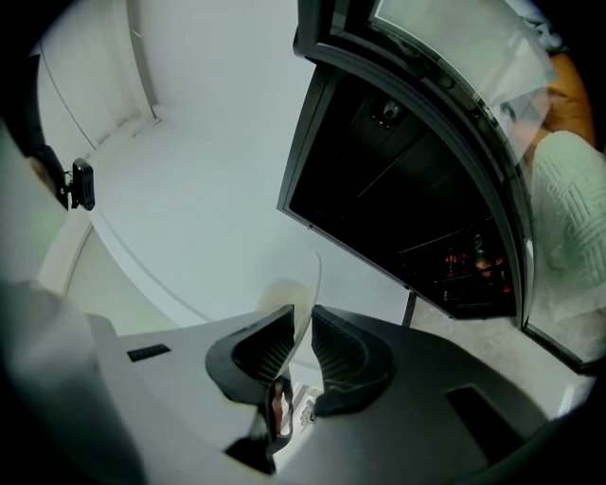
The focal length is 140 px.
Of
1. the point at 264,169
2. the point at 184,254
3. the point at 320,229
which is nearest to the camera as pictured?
the point at 320,229

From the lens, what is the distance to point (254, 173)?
71.4 cm

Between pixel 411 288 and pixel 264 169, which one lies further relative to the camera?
pixel 264 169

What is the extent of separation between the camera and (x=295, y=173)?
23.1 cm

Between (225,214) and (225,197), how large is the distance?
9.8 cm

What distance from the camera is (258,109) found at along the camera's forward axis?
1.833ft

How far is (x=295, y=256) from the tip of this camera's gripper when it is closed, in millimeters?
550

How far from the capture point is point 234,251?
59.3cm

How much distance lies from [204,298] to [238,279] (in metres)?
0.17

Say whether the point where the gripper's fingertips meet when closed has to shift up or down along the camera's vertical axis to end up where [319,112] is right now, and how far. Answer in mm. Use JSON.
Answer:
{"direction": "up", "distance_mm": 200}

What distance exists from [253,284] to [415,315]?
0.97 m

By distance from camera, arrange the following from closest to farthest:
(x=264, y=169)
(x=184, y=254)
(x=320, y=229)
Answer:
(x=320, y=229) → (x=184, y=254) → (x=264, y=169)

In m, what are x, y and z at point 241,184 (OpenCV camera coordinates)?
(-0.329, -0.291, 0.703)

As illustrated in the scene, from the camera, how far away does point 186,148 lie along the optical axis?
63.6 centimetres

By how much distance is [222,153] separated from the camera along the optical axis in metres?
0.68

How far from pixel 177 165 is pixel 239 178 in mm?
416

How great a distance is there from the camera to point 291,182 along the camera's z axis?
256 millimetres

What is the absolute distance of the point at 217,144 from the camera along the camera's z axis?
26.38 inches

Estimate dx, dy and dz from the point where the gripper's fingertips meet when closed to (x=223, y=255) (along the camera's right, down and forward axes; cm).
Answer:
(-34.1, 1.9, 47.0)

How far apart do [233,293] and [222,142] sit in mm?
809

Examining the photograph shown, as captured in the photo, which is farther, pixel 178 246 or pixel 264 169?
pixel 264 169

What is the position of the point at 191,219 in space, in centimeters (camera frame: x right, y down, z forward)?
(-53.7, -9.3, 58.2)

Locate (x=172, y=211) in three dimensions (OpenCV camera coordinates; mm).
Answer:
(-657, -136, 565)

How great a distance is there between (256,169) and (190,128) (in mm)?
622

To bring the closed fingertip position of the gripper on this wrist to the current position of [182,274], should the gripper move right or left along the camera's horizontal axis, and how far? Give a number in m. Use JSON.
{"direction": "left", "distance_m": 0.518}

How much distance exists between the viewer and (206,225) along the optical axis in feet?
1.95
